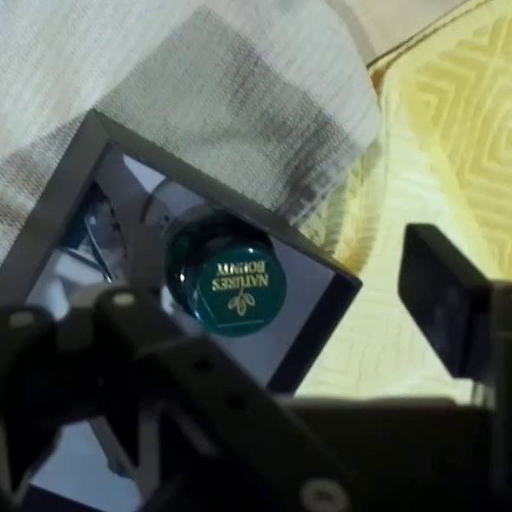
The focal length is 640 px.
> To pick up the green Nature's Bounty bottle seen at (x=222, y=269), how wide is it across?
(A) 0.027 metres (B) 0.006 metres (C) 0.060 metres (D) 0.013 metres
C
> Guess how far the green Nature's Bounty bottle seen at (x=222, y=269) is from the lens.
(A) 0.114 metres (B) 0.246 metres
B
